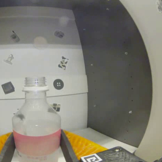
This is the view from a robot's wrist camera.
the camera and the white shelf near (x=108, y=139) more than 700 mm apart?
no
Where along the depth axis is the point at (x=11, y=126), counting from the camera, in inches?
That's 12.0 in.
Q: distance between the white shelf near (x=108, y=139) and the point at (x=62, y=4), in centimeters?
I get 66.0 cm.
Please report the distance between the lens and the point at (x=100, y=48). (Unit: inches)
Roughly 14.6 in.
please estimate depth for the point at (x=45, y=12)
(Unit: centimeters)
Depth: 42.5 cm.
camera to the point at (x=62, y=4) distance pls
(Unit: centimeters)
About 42.6 cm.
